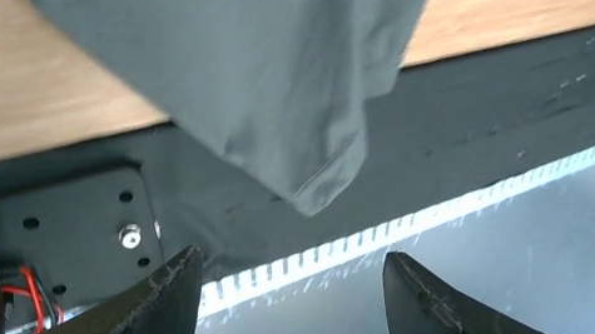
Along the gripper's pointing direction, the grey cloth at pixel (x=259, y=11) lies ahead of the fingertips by 12 centimeters.
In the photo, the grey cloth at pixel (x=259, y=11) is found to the left of the gripper.
